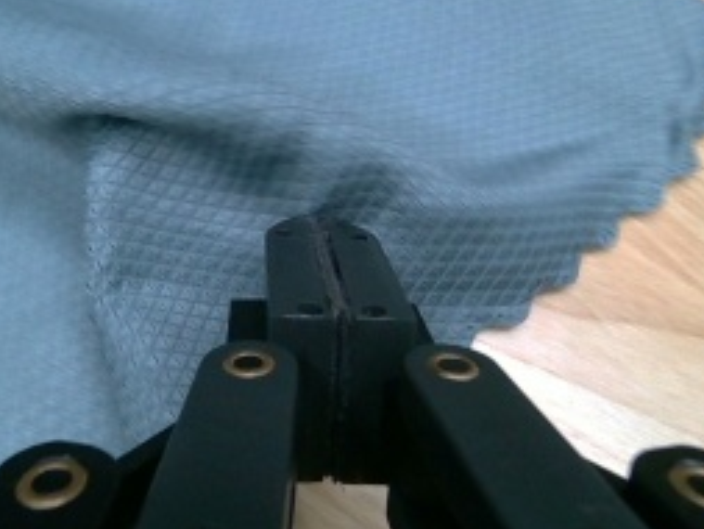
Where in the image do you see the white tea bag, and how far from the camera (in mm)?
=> I can't see the white tea bag here.
